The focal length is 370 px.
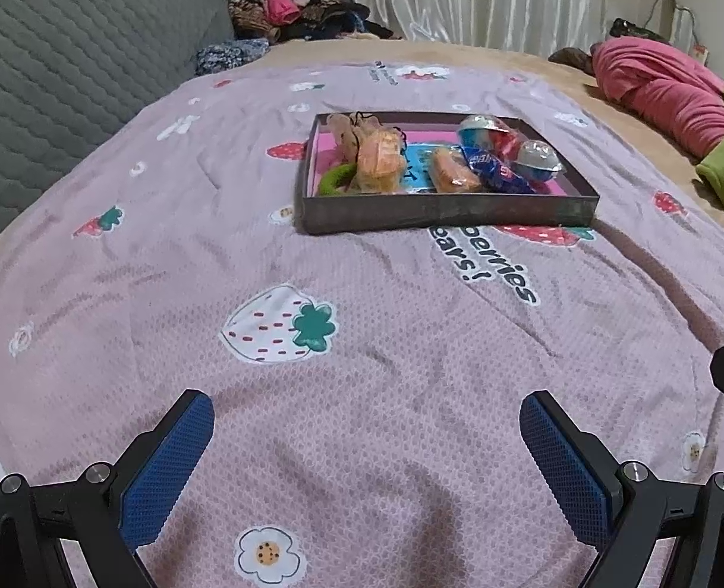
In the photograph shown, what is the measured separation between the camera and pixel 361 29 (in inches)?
67.35

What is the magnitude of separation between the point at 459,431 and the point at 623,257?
24.9cm

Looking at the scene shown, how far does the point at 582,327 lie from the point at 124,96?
97.8 centimetres

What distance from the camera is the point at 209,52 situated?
1.000 metres

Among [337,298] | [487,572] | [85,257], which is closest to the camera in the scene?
[487,572]

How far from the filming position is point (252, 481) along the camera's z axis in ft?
0.521

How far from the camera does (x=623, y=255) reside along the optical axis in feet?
0.938

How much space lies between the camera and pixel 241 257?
0.285 metres

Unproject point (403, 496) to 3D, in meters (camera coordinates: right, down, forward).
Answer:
(0.019, 0.094, 0.151)

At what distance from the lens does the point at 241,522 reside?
144 millimetres

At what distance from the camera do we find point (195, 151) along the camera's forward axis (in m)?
0.447

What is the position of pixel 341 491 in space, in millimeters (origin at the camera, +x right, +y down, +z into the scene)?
(-10, 93, 155)

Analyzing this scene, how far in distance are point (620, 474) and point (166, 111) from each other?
0.794 m

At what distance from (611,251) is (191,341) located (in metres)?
0.363

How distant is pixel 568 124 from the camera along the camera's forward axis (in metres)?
0.539

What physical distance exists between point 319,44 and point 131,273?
4.681 ft

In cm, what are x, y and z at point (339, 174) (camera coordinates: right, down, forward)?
(-2.3, -12.1, 35.9)

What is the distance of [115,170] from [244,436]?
0.443 m

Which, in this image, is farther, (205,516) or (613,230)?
(613,230)

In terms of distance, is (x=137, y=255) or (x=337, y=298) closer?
(x=337, y=298)

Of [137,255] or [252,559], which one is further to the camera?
[137,255]

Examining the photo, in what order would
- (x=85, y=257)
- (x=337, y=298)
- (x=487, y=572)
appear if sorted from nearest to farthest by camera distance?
1. (x=487, y=572)
2. (x=337, y=298)
3. (x=85, y=257)

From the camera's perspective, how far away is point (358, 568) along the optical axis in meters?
0.129
